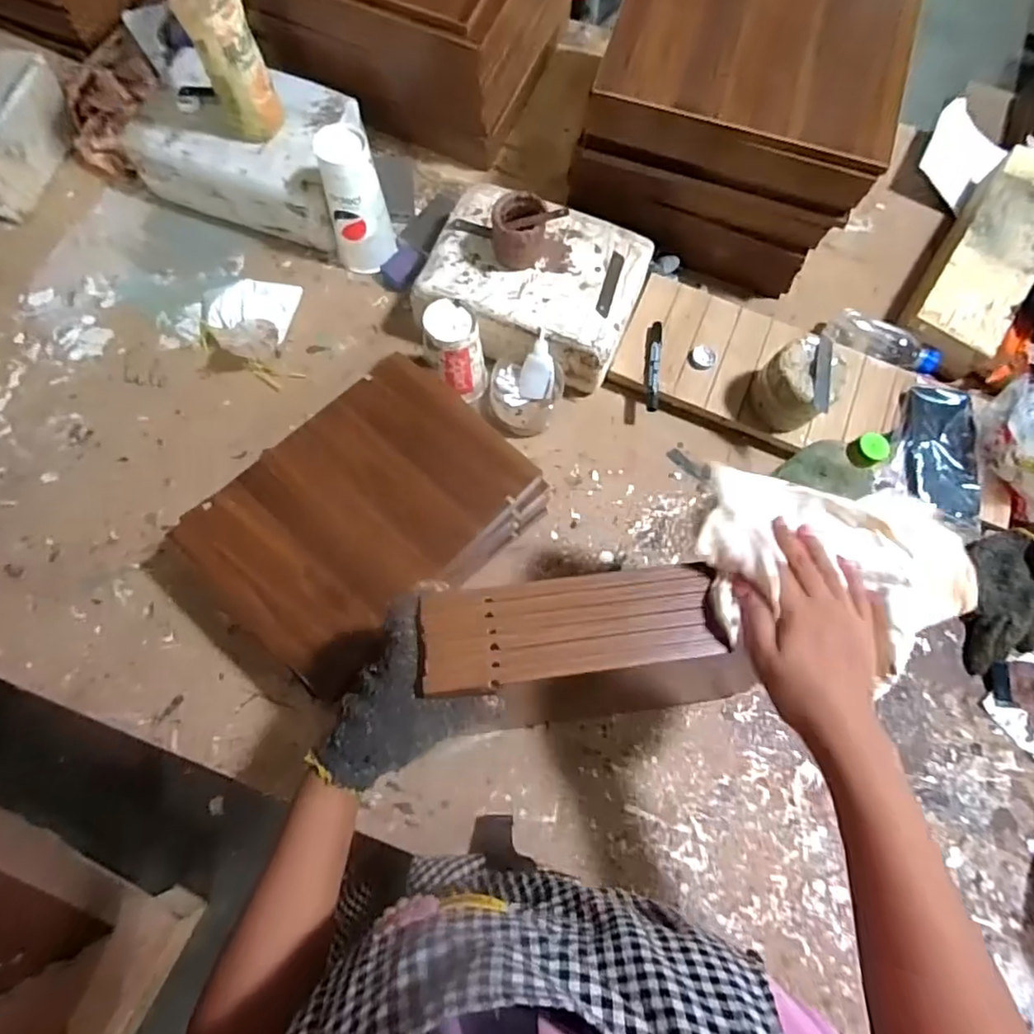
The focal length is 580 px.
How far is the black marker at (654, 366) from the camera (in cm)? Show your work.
Opposite edges: (655, 321), (649, 411)
Physical size parallel to the image plane ~ 11.7 cm
Size in pixels = sqrt((655 - 649)**2 + (411 - 321)**2) = 90 px
Depth = focal length * physical size / size in pixels = 580 * 11.7 / 90 = 75.4 cm
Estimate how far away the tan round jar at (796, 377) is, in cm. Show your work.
Opposite edges: (751, 409), (842, 358)
Physical size parallel to the image plane ~ 12.9 cm
Size in pixels = sqrt((842 - 751)**2 + (409 - 358)**2) = 104 px
Depth = focal length * physical size / size in pixels = 580 * 12.9 / 104 = 71.9 cm
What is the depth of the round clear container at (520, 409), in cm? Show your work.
Opposite edges: (516, 361), (517, 437)
Physical size parallel to the image plane ~ 9.7 cm
Size in pixels = sqrt((517 - 516)**2 + (437 - 361)**2) = 76 px
Depth = focal length * physical size / size in pixels = 580 * 9.7 / 76 = 74.0 cm
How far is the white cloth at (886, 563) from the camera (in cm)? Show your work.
Opposite edges: (694, 551), (977, 603)
Physical size parallel to the image plane ~ 22.7 cm
Size in pixels = sqrt((977 - 694)**2 + (603 - 551)**2) = 288 px
Depth = focal length * physical size / size in pixels = 580 * 22.7 / 288 = 45.7 cm
